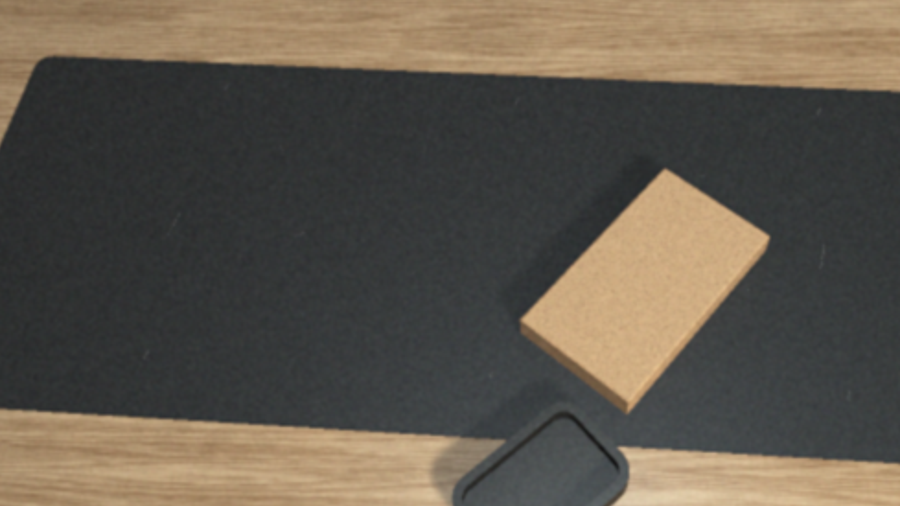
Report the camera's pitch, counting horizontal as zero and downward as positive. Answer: 59 degrees.
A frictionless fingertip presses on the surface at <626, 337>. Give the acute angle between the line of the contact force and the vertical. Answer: 0 degrees.
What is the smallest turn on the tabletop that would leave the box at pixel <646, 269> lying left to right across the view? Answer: 47 degrees.
